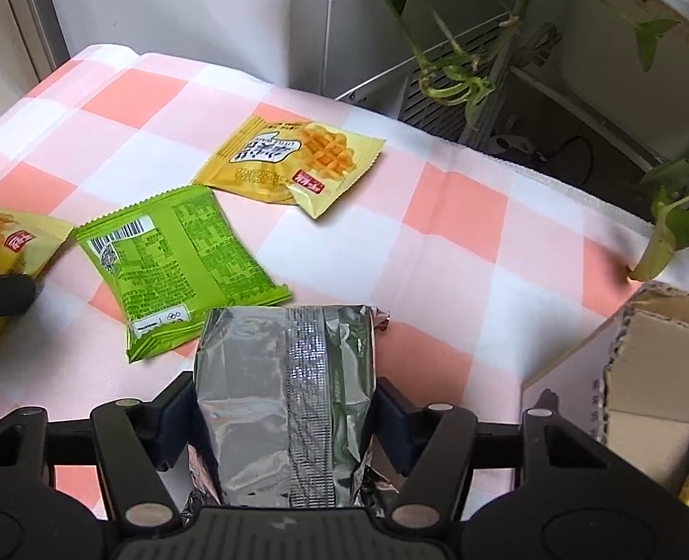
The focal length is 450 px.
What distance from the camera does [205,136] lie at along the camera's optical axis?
0.25 metres

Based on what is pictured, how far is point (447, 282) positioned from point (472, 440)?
0.14 metres

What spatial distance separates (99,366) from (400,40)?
0.34 meters

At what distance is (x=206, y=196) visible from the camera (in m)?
0.21

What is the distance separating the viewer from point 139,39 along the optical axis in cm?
36.7

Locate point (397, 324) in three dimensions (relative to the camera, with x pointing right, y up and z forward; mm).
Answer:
(23, -19, 199)

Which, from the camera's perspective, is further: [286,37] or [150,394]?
[286,37]

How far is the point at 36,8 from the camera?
0.50 meters

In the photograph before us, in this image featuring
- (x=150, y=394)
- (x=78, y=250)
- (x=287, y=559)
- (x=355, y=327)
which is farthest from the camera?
(x=78, y=250)

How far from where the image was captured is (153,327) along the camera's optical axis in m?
0.16

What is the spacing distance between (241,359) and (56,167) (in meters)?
0.19

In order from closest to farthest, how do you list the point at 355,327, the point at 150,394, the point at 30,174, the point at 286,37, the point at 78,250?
the point at 355,327, the point at 150,394, the point at 78,250, the point at 30,174, the point at 286,37

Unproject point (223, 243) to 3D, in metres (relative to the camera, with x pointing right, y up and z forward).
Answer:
(-0.053, 0.016, 0.195)

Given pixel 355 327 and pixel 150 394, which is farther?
pixel 150 394

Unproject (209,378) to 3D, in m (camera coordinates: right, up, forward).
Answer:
(-0.037, -0.028, 0.121)

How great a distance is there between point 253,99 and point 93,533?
0.27 meters

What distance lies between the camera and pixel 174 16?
307 mm

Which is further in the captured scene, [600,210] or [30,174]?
[600,210]

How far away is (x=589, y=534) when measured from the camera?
1.97 inches

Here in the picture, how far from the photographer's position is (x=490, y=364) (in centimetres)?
19.5

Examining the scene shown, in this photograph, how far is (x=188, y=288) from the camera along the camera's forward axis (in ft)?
0.58

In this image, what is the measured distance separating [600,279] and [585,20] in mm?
307

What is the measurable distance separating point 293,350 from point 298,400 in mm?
15
